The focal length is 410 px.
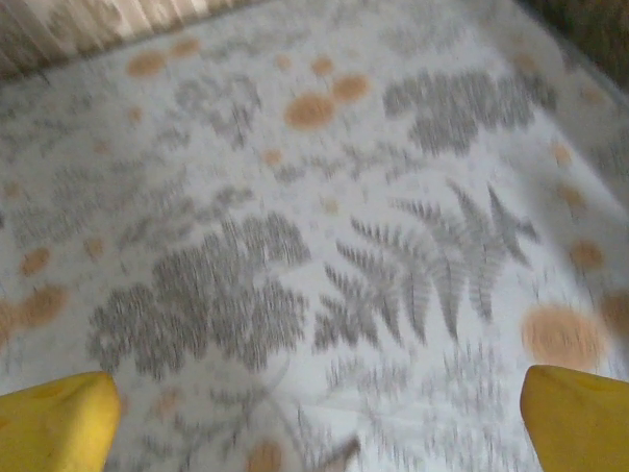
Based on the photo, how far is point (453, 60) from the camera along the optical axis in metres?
0.34

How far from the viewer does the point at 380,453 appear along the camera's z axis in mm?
209

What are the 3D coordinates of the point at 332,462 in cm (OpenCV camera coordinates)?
(0.9, 11.8, 21.0)

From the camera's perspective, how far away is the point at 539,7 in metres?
0.41

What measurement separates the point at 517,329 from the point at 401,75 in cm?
22.1

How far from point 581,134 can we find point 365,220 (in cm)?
16.9

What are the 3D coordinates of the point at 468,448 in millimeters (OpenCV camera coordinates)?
(78, 108, 205)

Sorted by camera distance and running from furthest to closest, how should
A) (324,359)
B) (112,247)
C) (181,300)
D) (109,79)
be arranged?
(109,79) > (112,247) > (181,300) > (324,359)

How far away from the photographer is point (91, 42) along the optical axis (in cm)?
41.5

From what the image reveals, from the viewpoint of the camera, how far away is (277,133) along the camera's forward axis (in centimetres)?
32.6

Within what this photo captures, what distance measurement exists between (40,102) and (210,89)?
0.17 meters

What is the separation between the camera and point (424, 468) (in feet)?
0.67

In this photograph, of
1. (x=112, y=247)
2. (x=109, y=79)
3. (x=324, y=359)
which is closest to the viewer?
(x=324, y=359)

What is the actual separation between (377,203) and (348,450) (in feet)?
0.51

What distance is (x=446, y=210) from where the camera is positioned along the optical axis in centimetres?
27.2

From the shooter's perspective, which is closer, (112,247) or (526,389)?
(526,389)

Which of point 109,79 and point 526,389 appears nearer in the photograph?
point 526,389

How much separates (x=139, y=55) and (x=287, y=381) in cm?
35.0

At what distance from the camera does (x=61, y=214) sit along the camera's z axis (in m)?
0.32

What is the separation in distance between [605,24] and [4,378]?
53.6 cm

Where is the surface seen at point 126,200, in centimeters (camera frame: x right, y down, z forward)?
(-14.5, -2.7, 31.3)

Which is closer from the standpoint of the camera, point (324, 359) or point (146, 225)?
point (324, 359)

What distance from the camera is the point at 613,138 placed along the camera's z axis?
0.925ft
